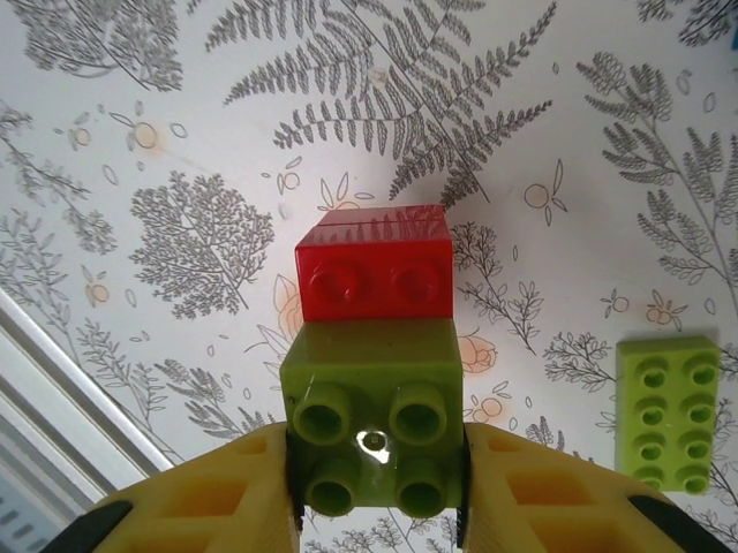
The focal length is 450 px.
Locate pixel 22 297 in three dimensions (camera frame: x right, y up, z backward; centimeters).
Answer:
(-15.5, -1.0, -19.7)

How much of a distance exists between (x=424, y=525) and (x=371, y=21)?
213mm

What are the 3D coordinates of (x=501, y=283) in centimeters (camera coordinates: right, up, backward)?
(4.8, -0.3, -16.8)

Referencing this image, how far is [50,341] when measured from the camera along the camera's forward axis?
204mm

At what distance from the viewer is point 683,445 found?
0.548 ft

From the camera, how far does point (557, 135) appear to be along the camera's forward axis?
14.9 cm

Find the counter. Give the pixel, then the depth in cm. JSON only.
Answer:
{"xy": [173, 115], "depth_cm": 16.3}

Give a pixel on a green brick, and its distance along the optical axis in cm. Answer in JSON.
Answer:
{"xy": [371, 380], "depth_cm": 7.9}

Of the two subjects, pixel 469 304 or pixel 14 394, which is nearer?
pixel 469 304

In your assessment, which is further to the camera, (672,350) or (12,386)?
(12,386)

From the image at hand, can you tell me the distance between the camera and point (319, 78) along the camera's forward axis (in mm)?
153

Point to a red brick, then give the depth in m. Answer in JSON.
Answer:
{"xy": [375, 265], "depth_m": 0.092}

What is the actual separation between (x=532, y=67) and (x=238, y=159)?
0.106 m

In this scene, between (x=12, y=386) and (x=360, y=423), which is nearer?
(x=360, y=423)

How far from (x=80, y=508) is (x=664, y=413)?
11.08 inches

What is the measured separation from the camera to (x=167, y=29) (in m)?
0.153

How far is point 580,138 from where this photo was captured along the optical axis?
0.149 m

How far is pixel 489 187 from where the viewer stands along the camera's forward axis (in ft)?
0.516

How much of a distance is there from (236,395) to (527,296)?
0.131 meters

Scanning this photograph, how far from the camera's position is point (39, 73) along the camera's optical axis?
0.538 feet
